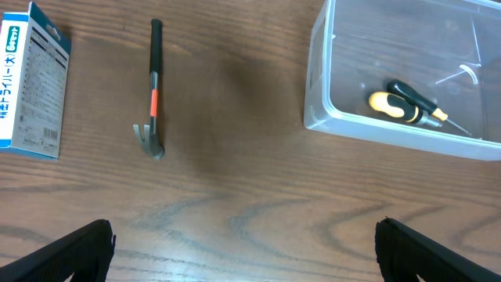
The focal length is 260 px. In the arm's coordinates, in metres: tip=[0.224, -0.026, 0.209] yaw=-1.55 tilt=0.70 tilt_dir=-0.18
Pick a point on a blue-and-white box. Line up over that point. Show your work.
Blue-and-white box: at (31, 81)
Spot straight below the gripper: (221, 210)
Gap right in the picture: about -0.193 m
Gap up in the picture: about 0.123 m
Picture right, in the arm's axes = (cos(yaw), sin(yaw)) = (cos(-1.55), sin(-1.55)) = (0.021, -1.000)
Picture up, in the arm's axes = (-sin(yaw), cos(yaw)) = (1.000, 0.021)
Move = gap right * picture right + gap up * picture up = -0.193 * (0.021, -1.000) + 0.123 * (1.000, 0.021) = (0.119, 0.196) m
Target = tip + move = (0.224, -0.026) + (0.119, 0.196) = (0.343, 0.170) m
Distance to move = sqrt(0.119^2 + 0.196^2) = 0.229 m
Lined up before moving (within 0.02 m)? 0.229 >= 0.02, so no
